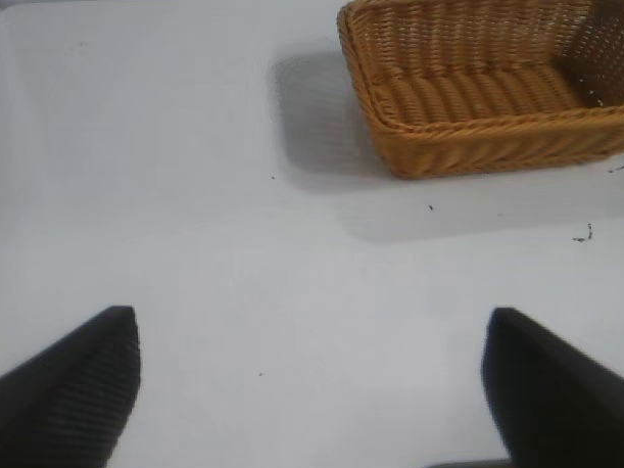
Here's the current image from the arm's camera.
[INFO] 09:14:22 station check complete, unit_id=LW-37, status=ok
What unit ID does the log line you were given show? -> LW-37
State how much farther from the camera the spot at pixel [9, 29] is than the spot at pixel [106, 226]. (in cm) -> Roughly 15.4 cm farther from the camera.
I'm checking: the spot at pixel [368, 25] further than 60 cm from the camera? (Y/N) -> N
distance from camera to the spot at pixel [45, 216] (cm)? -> About 41.9 cm.
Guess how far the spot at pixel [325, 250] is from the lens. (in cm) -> Looks like 39.5 cm.
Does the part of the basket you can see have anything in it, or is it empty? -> The part of the basket in view looks empty.
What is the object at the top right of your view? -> A brown woven basket.
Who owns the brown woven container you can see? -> Can't tell from the photo.
